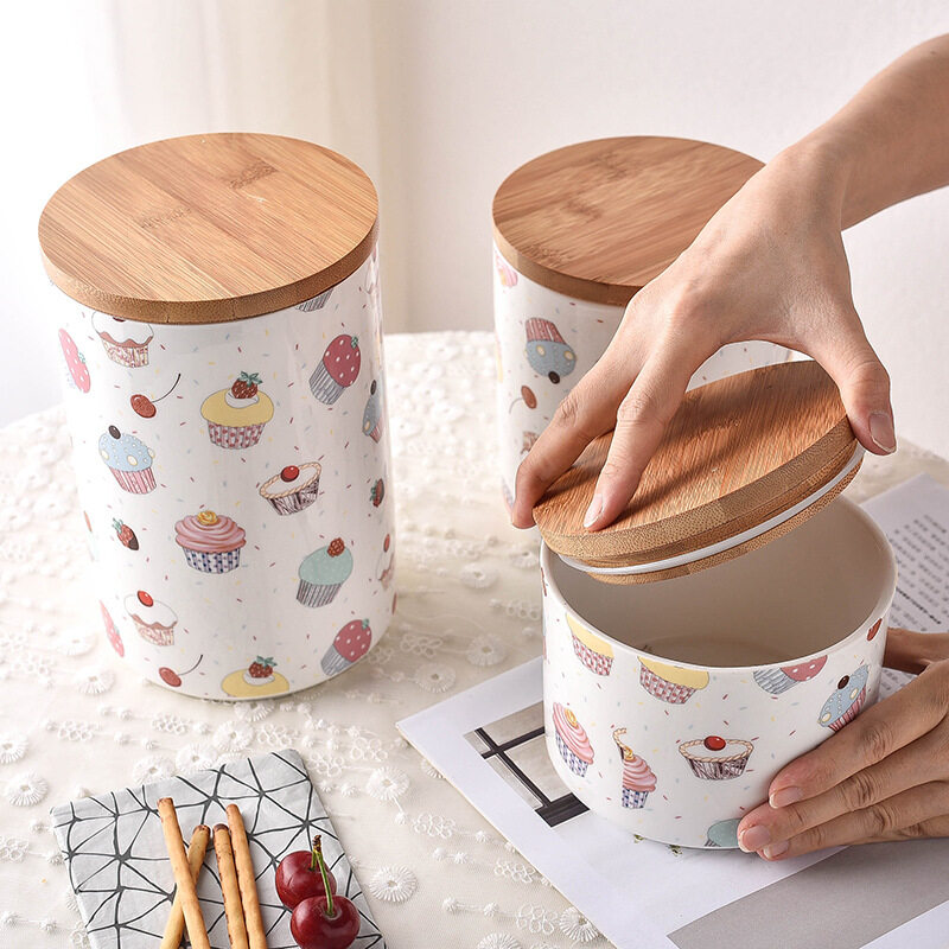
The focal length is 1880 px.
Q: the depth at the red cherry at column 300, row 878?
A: I'd say 542 mm.
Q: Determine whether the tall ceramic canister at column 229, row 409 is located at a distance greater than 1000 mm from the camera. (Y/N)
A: N
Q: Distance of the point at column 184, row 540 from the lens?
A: Roughly 579 mm.
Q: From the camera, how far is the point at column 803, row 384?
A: Roughly 548 mm.
